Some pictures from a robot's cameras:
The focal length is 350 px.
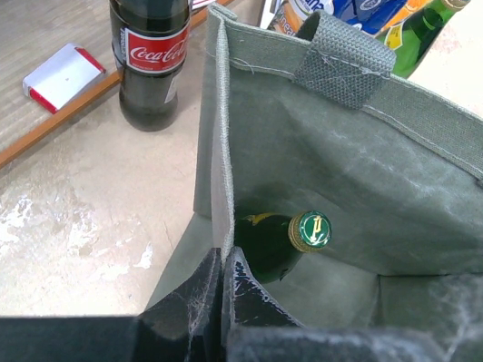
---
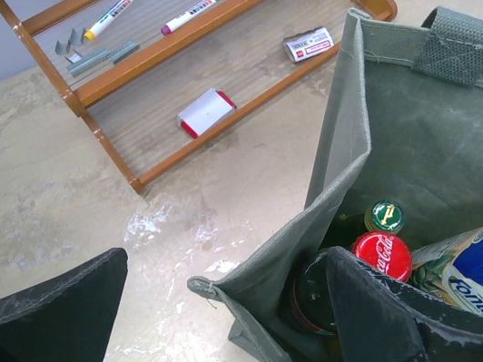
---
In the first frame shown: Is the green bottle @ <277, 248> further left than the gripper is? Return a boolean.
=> false
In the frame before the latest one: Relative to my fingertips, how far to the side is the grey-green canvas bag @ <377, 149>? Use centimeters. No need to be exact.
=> right 9 cm
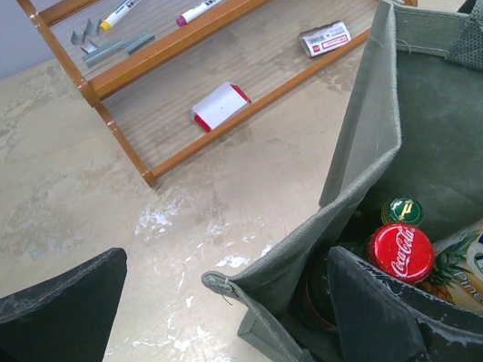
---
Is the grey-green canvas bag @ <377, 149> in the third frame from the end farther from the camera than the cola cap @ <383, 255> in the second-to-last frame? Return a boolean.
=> true
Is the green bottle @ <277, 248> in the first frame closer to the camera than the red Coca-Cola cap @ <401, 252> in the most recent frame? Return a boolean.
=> false
